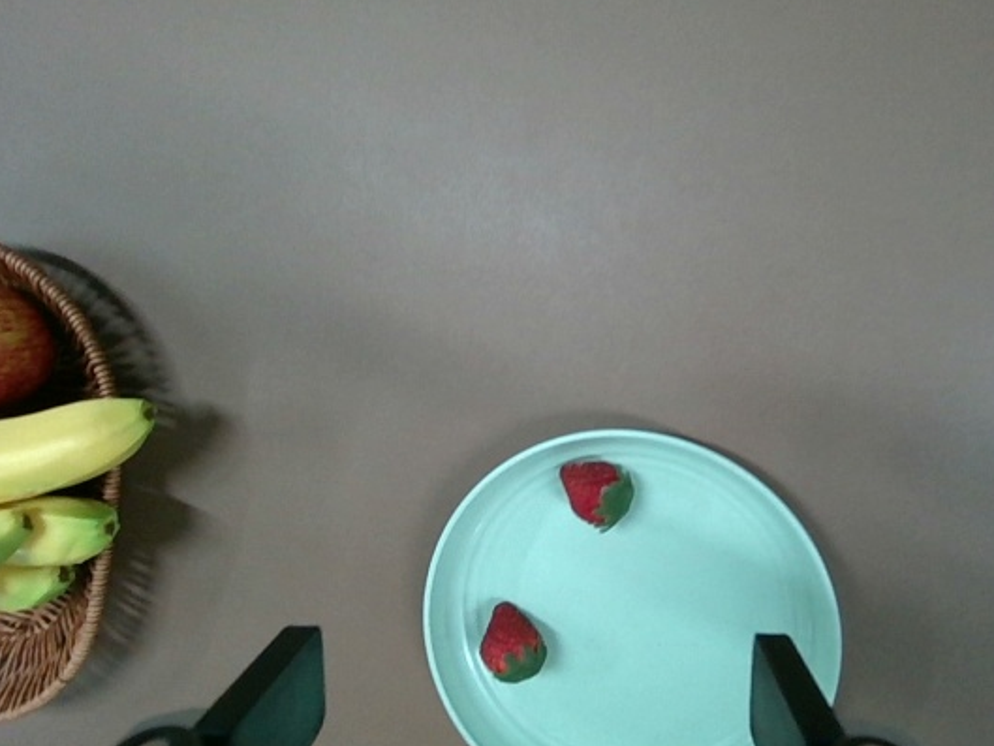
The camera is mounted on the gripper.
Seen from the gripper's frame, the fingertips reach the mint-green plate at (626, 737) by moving 3.1 centimetres right, 12.7 centimetres down and 19.4 centimetres forward.
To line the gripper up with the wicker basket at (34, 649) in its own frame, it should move 31.8 centimetres left and 11.0 centimetres down.
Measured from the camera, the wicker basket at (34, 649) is 43.0 centimetres away.
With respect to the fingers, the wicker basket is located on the left.
